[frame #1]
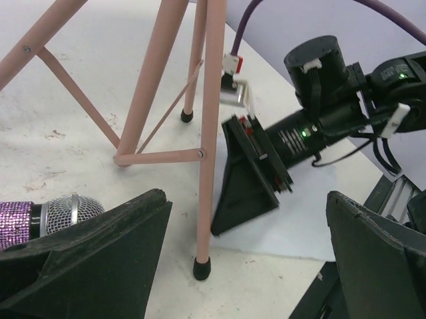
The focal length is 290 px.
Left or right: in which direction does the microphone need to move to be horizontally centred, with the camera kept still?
right
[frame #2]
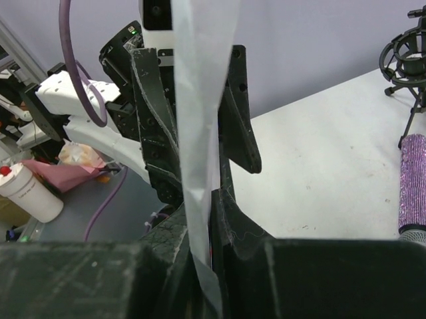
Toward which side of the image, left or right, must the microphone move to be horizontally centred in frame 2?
left
